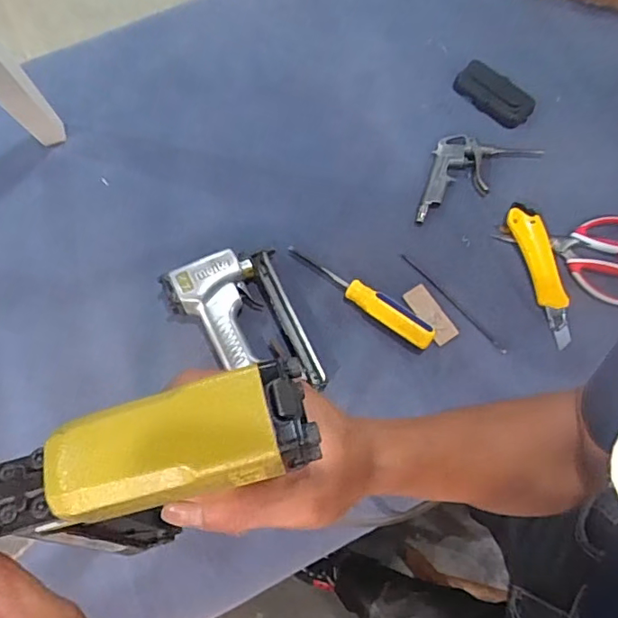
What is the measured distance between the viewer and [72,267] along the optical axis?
0.652 metres

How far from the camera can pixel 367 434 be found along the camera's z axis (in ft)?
0.939

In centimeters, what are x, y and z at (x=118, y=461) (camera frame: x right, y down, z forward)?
(-7.0, 5.6, 19.2)

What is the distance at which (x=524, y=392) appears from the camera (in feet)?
2.003

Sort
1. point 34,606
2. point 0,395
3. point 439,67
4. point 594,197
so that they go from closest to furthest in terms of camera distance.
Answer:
1. point 34,606
2. point 0,395
3. point 594,197
4. point 439,67

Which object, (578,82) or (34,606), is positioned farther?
(578,82)

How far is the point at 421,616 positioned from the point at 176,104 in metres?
0.801

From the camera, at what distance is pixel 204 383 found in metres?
0.206

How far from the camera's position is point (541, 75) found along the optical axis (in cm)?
70.3

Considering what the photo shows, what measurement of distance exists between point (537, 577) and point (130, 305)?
57.4cm

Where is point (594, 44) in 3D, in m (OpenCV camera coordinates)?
(0.389, -0.361, 0.712)

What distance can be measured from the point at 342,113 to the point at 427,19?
18.2 cm

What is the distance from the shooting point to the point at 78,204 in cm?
67.6

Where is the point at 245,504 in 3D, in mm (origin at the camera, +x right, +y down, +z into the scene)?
(-28, 85, 228)

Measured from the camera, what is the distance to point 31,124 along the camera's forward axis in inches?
25.41

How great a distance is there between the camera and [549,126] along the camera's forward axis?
2.257 feet

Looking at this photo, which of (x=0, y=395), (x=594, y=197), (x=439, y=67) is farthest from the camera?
(x=439, y=67)

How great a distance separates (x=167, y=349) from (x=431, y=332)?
308 mm

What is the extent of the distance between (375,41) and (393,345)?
44.0 centimetres

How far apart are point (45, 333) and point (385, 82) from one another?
0.556m

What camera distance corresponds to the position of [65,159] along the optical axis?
0.699 metres
